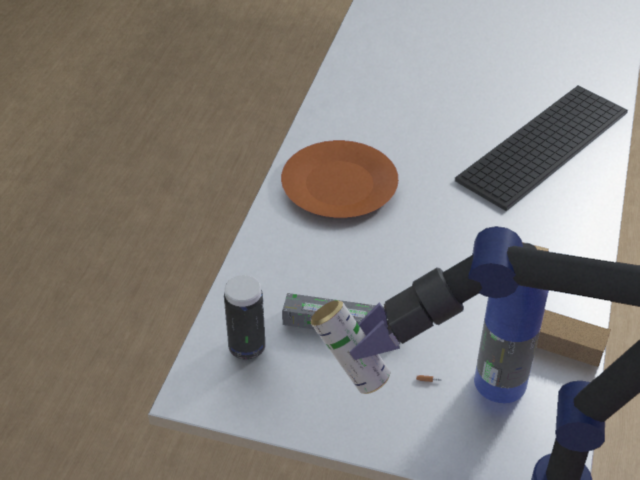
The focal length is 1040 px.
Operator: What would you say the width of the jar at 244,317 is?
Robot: Approximately 0.2 ft
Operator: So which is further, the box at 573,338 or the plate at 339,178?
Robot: The plate
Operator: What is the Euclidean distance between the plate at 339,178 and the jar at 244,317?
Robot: Approximately 1.7 ft
